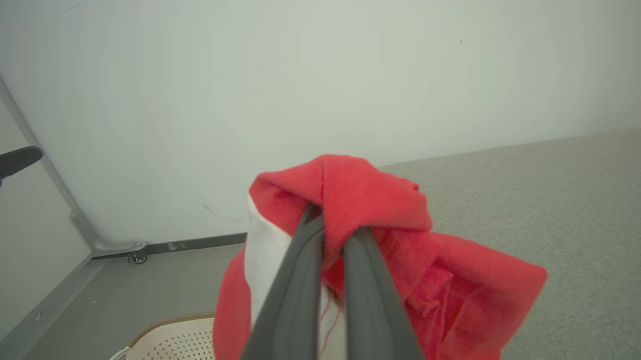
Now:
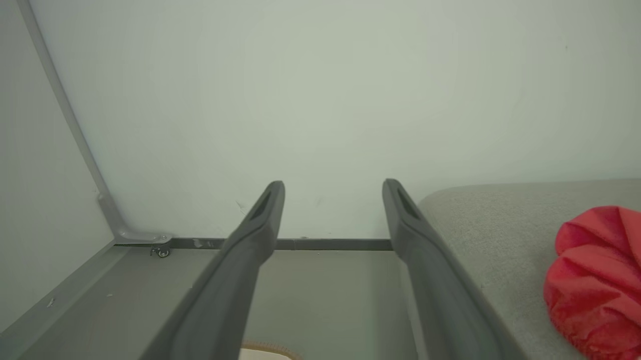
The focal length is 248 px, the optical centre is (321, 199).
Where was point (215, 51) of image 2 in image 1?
[163, 73]
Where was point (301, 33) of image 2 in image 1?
[236, 53]
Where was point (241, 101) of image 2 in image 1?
[192, 114]
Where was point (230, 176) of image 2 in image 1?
[193, 182]
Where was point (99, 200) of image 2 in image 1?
[72, 218]
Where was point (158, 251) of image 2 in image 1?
[135, 258]
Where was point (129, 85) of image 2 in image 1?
[89, 109]
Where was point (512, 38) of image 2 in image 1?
[411, 44]
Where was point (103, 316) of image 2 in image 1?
[90, 321]
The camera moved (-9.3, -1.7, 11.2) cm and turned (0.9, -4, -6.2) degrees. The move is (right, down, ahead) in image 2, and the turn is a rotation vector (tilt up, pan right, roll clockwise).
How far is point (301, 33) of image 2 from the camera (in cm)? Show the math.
In image 1: (236, 53)
Lens distortion: small
Without the rotation = (236, 53) rotated by (-0.9, 4, 6.2) degrees = (271, 54)
Parallax in x = 271 - 301 = -30 px
Pixels from centre = 271 - 321 = -50 px
Depth = (focal length * move right - pixels from centre * move ahead) / parallax = (248 * (-9.3) - (-50) * 11.2) / (-30) = (-2306.4 - (-560)) / (-30) = -1746.4 / (-30) = 58.2 cm
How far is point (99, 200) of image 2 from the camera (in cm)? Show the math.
In image 1: (72, 218)
Lens distortion: too large to triangulate
Estimated depth ≈ 86.6 cm
